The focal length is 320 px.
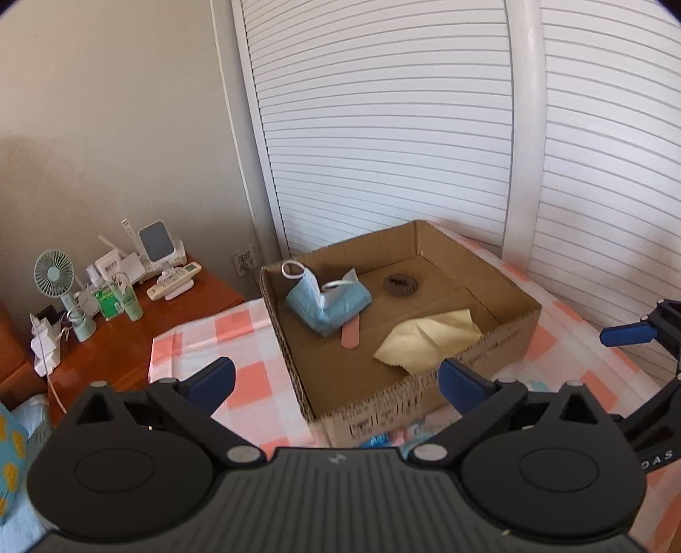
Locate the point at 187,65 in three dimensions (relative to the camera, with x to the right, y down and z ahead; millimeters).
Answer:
(-420, -621, 660)

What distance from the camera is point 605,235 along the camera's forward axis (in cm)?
33.4

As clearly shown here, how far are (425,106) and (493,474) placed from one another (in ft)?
1.891

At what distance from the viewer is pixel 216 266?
3.257 ft

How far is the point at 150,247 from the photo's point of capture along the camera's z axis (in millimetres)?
591

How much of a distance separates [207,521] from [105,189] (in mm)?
888

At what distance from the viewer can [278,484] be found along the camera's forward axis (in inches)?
1.98

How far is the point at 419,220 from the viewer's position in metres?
0.465

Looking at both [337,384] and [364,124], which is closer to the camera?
[337,384]

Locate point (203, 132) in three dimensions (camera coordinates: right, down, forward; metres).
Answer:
(-0.387, -0.446, 0.788)

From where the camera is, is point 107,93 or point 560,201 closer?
point 560,201

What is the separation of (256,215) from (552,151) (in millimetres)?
883

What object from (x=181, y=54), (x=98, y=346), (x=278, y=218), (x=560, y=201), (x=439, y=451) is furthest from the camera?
(x=278, y=218)

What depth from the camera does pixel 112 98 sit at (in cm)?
55.5

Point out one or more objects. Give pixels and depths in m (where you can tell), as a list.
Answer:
- blue face mask [328, 304]: 0.354 m
- small fan [53, 272]
- pink strip [351, 334]: 0.367 m
- brown hair tie [401, 284]
- wooden bedside table [141, 340]: 0.517 m
- cardboard box [502, 336]: 0.262 m

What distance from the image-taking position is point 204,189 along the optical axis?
0.863 meters

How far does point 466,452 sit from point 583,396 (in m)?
0.046

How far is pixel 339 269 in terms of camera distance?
457mm
